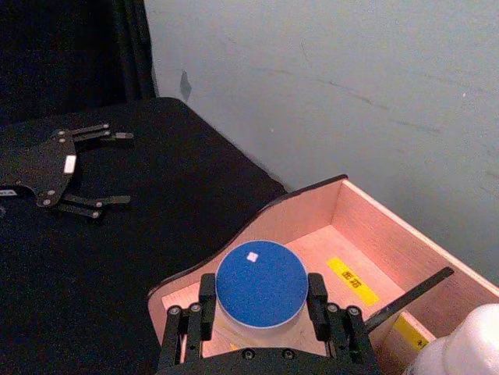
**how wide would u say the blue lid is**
4.5 cm

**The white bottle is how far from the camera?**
10.8 cm

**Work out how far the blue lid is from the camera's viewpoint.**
15.2 cm

